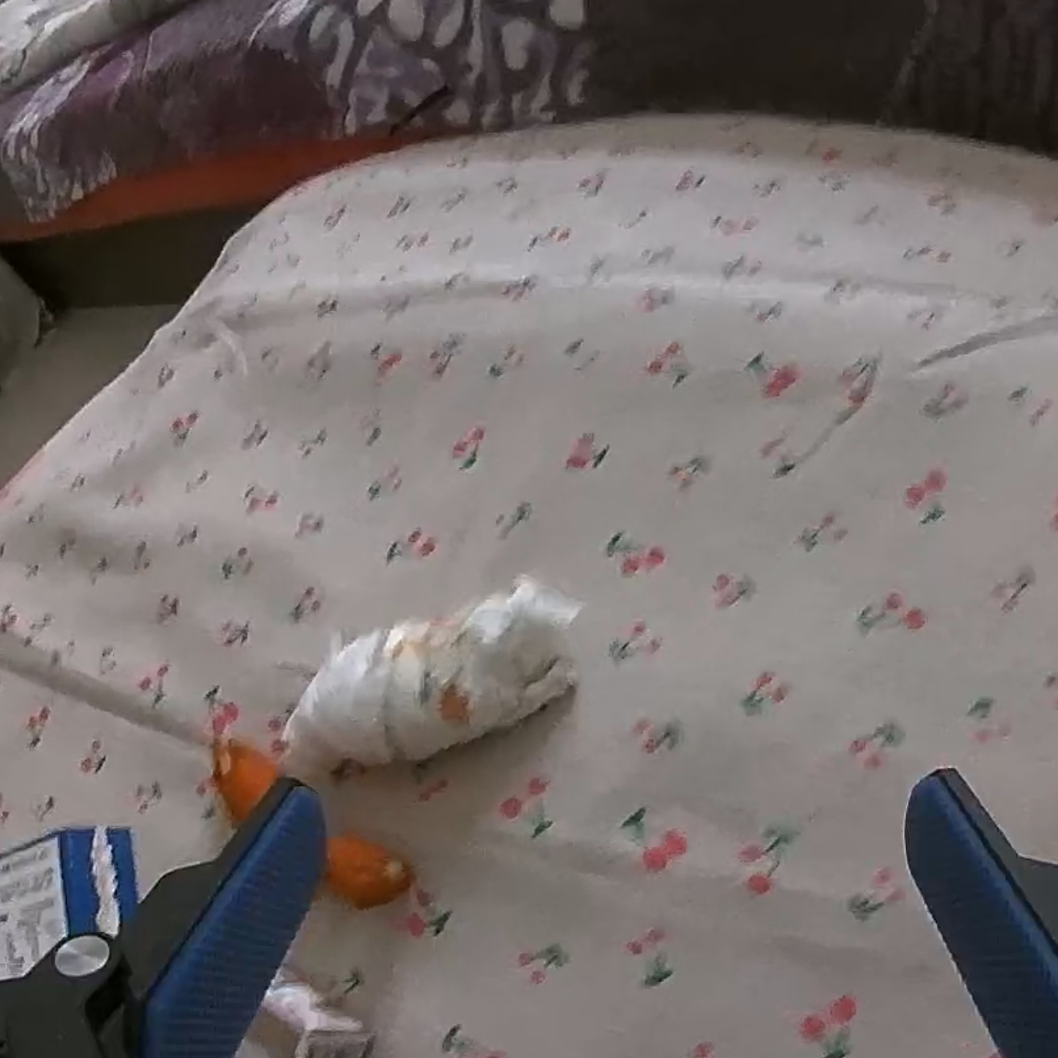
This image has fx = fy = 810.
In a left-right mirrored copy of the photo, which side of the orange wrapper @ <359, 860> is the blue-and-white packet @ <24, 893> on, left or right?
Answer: right
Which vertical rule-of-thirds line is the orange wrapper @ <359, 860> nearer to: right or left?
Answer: left
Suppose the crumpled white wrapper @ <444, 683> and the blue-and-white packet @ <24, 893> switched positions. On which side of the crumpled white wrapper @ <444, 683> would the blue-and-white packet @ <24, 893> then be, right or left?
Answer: right
